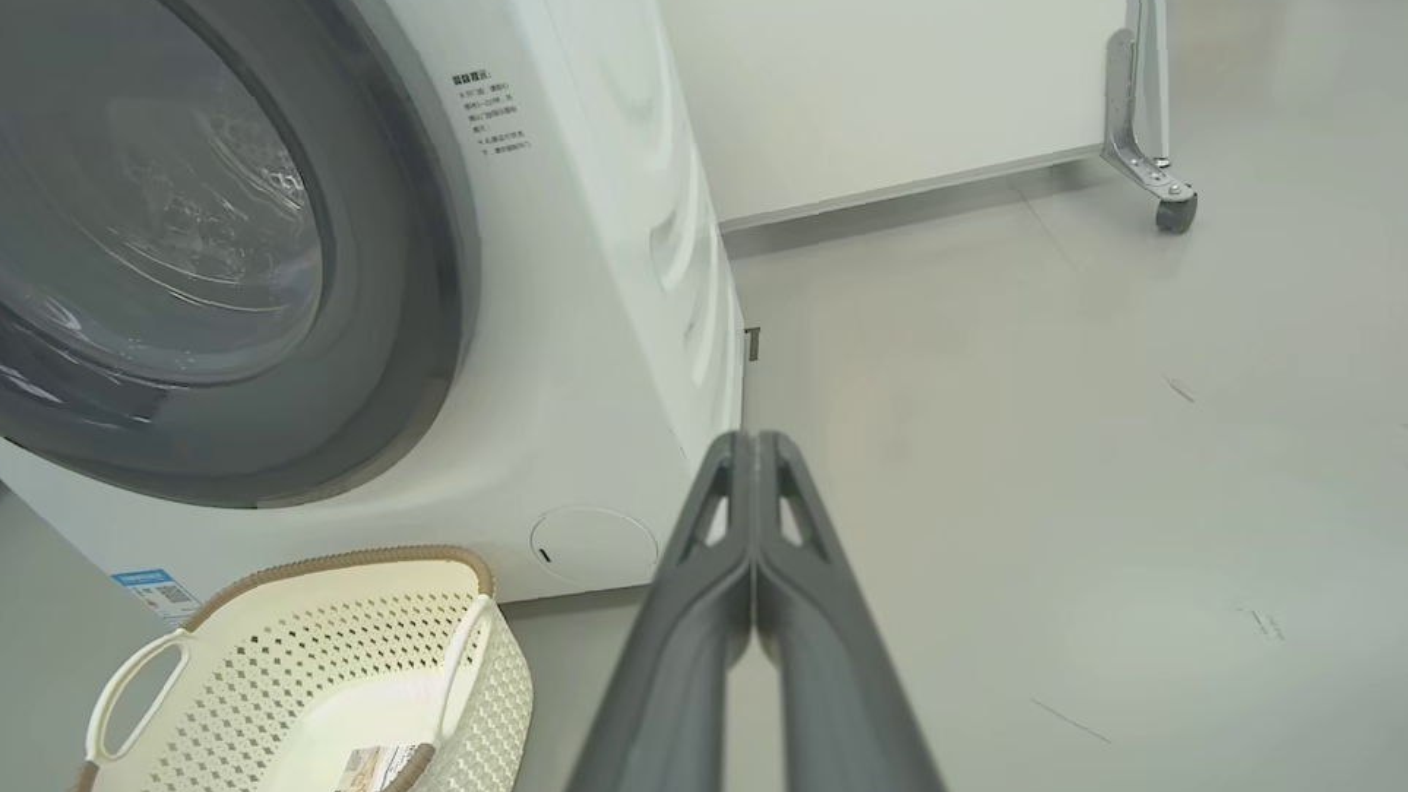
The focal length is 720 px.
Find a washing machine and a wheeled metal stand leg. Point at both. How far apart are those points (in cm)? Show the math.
Washing machine: pixel (279, 203), depth ≈ 47.4 cm
Wheeled metal stand leg: pixel (1144, 171), depth ≈ 97.1 cm
Offset across the image ≈ 89.7 cm
Depth offset = 97.1 - 47.4 = 49.7 cm
Distance = √(offset across the image² + depth offset²) = √(89.7² + 49.7²) = 102.5 cm
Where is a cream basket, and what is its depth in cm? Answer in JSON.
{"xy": [351, 668], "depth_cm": 66.4}
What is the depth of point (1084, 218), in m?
1.046
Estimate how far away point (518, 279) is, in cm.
46.1
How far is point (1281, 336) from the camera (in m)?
0.757
